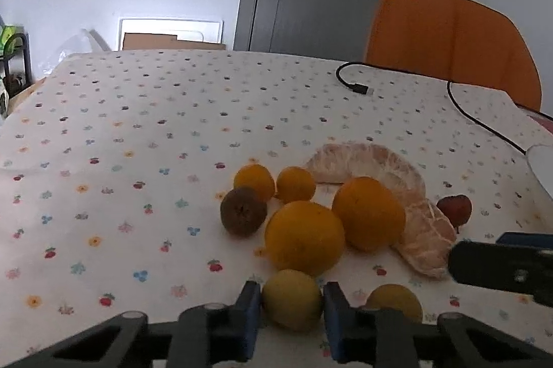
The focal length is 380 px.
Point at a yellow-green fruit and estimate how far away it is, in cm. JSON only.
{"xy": [290, 299], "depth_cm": 14.9}
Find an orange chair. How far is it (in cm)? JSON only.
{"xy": [449, 36], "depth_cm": 73.8}
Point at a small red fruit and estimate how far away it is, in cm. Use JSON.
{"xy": [455, 208], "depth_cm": 24.1}
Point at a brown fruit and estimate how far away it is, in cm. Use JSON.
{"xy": [243, 211], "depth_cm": 19.8}
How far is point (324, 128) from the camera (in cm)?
33.0
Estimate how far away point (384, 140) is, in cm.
33.5
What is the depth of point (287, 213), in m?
0.182
